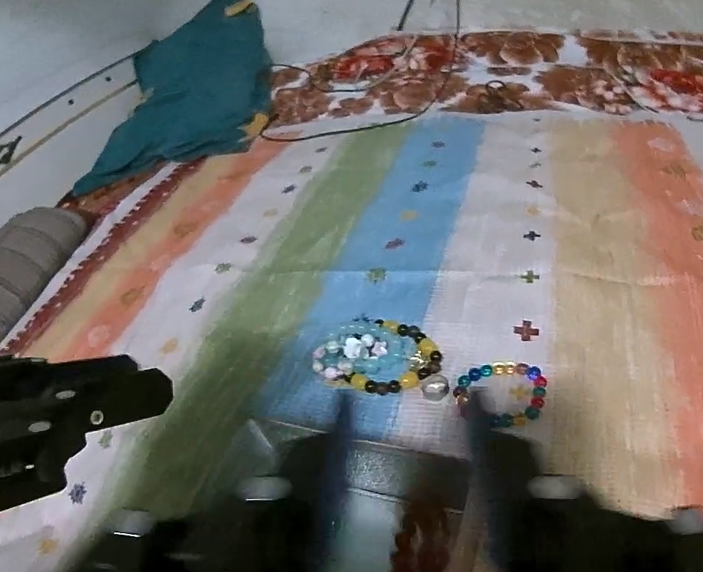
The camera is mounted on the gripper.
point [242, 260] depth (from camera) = 51 cm
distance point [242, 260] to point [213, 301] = 7 cm
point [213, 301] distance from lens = 47 cm
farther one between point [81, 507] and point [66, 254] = Point [66, 254]
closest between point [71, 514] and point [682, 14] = Point [71, 514]
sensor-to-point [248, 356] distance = 39 cm
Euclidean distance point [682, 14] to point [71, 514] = 126 cm
